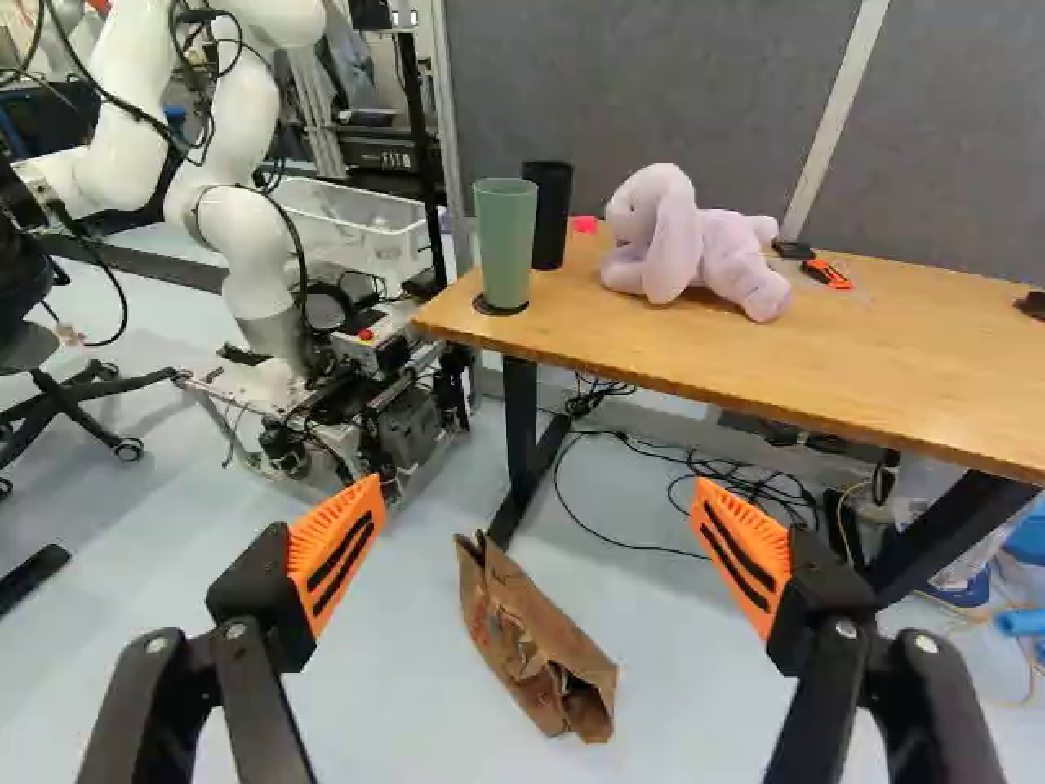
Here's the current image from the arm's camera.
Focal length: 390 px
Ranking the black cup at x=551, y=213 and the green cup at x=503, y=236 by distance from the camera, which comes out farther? The black cup
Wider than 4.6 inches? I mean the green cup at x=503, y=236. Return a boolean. False
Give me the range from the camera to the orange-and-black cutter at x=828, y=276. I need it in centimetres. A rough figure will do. Roughly 70 centimetres
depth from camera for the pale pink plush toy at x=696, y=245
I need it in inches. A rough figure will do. Roughly 22 inches
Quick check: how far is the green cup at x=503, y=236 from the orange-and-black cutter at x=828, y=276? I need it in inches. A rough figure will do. Roughly 23 inches
